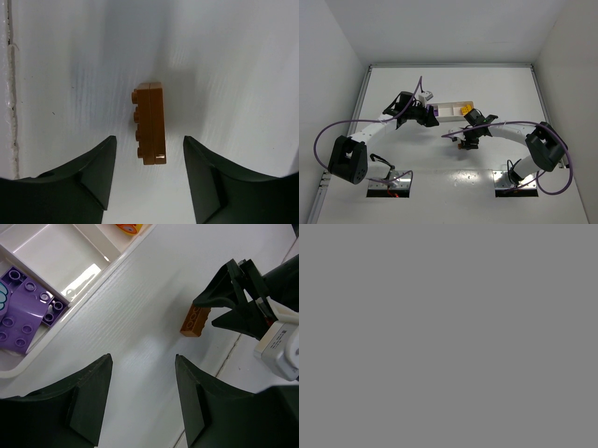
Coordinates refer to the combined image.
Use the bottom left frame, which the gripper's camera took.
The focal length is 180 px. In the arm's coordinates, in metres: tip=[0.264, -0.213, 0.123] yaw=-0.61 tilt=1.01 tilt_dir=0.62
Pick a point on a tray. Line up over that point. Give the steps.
Tray: at (69, 252)
Spot straight below the gripper: (105, 354)
Offset right in the picture: about -0.050 m
Offset up in the picture: about 0.129 m
Picture right, in the arm's axes = (cos(yaw), sin(yaw)) = (cos(-0.61), sin(-0.61)) = (0.820, -0.573)
Picture up, in the arm's axes = (-sin(yaw), cos(yaw)) = (0.573, 0.820)
Move = offset right * picture right + offset up * picture up = -0.050 * (0.820, -0.573) + 0.129 * (0.573, 0.820) = (0.033, 0.134) m
New position = tip + move = (0.264, -0.213) + (0.033, 0.134) = (0.297, -0.079) m
Length of the move = sqrt(0.033^2 + 0.134^2) = 0.138 m
Lined up already (within 0.02 m)? 0.138 >= 0.02, so no
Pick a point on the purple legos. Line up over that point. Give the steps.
Purple legos: at (23, 312)
Spot straight below the gripper: (105, 354)
Offset right in the picture: about -0.091 m
Offset up in the picture: about 0.043 m
Picture right, in the arm's axes = (cos(yaw), sin(yaw)) = (cos(-0.61), sin(-0.61)) = (0.820, -0.573)
Picture up, in the arm's axes = (-sin(yaw), cos(yaw)) = (0.573, 0.820)
Move = offset right * picture right + offset up * picture up = -0.091 * (0.820, -0.573) + 0.043 * (0.573, 0.820) = (-0.050, 0.087) m
New position = tip + move = (0.264, -0.213) + (-0.050, 0.087) = (0.214, -0.126) m
Length of the move = sqrt((-0.050)^2 + 0.087^2) = 0.100 m
Lined up already (within 0.02 m)? 0.100 >= 0.02, so no
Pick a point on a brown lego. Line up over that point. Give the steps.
Brown lego: at (196, 319)
Spot straight below the gripper: (105, 354)
Offset right in the picture: about 0.145 m
Offset up in the picture: about 0.054 m
Picture right, in the arm's axes = (cos(yaw), sin(yaw)) = (cos(-0.61), sin(-0.61)) = (0.820, -0.573)
Picture up, in the arm's axes = (-sin(yaw), cos(yaw)) = (0.573, 0.820)
Move = offset right * picture right + offset up * picture up = 0.145 * (0.820, -0.573) + 0.054 * (0.573, 0.820) = (0.150, -0.039) m
New position = tip + move = (0.264, -0.213) + (0.150, -0.039) = (0.414, -0.252) m
Length of the move = sqrt(0.150^2 + (-0.039)^2) = 0.155 m
Lined up already (within 0.02 m)? 0.155 >= 0.02, so no
